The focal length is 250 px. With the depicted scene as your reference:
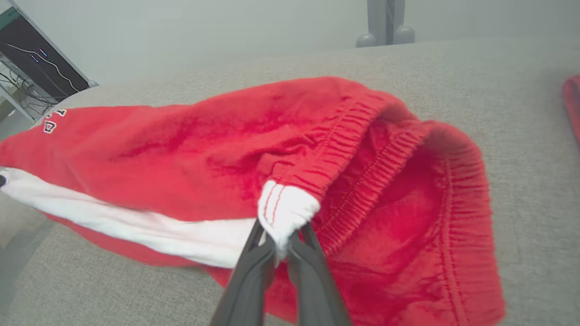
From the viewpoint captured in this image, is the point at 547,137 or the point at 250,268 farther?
the point at 547,137

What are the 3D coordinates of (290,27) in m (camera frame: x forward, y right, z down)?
(0.577, 0.000, -0.295)

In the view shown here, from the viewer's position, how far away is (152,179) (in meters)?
0.139

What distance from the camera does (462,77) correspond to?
0.211 meters

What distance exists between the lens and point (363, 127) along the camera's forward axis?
10.7cm

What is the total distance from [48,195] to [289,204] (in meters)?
0.187

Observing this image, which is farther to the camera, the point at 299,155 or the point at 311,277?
the point at 299,155

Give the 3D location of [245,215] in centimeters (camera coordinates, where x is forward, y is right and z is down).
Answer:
(12.5, -2.3, 2.7)

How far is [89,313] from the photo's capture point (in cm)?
15.5

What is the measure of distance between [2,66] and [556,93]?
6.521 feet

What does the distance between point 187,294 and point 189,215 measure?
54mm

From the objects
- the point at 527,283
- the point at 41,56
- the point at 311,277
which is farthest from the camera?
the point at 41,56

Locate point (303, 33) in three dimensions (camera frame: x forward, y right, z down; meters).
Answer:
(0.579, 0.028, -0.281)

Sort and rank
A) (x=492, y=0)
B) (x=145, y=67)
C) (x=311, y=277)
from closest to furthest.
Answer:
(x=311, y=277) → (x=492, y=0) → (x=145, y=67)

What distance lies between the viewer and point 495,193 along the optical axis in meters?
0.138

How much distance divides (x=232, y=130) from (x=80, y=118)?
0.112 m

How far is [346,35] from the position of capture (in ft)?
1.833

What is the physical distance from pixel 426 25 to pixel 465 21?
2.58 inches

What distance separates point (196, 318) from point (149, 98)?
313mm

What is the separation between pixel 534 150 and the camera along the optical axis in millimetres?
149

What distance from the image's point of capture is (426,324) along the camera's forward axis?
0.329ft

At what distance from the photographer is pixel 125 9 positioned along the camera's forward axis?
646mm

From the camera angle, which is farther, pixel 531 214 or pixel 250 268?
pixel 531 214
